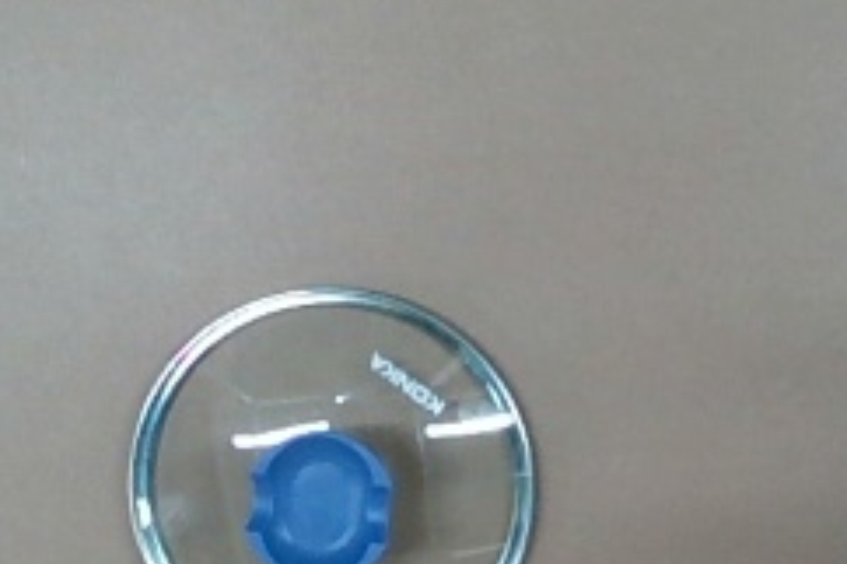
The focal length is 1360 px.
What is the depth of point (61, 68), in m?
0.569
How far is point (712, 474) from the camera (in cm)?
58.1
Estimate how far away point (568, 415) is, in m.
0.580
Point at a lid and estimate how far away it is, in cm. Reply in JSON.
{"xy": [337, 457], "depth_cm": 52.9}
